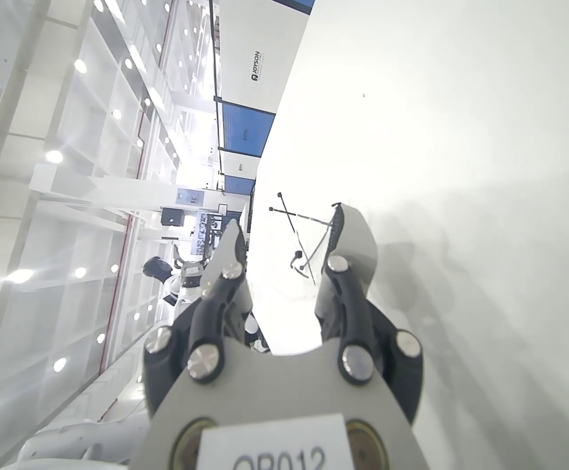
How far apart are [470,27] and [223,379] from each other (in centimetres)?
16.3

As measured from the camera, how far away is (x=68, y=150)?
3.002 m

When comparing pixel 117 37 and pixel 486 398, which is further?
pixel 117 37

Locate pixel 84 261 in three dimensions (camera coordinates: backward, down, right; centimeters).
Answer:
(-349.9, 73.7, -380.6)

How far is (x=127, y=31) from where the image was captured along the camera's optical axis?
3.417 m

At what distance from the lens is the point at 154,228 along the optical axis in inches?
173.63

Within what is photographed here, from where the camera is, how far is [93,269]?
3.687m

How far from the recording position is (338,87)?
20.1cm

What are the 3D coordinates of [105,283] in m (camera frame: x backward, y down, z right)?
(-3.949, 1.266, -3.866)

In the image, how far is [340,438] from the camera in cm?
4.4

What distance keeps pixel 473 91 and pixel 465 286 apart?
8.2 centimetres

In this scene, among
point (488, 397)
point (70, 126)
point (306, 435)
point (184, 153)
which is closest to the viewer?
point (306, 435)

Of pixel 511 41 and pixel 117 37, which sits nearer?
pixel 511 41

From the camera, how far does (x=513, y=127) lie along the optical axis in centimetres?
7.1

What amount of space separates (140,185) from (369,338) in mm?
4383

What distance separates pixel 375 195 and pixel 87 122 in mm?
4931

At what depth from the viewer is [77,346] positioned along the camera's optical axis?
11.545 feet

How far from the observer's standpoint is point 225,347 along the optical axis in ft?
0.203

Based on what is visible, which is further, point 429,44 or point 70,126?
point 70,126

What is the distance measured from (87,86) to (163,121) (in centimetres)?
145.4

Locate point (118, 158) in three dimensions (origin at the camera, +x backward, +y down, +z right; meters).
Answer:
(-3.855, -1.205, -3.532)

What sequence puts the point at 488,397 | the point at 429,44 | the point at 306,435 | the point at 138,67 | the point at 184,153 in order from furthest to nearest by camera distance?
the point at 184,153
the point at 138,67
the point at 429,44
the point at 488,397
the point at 306,435
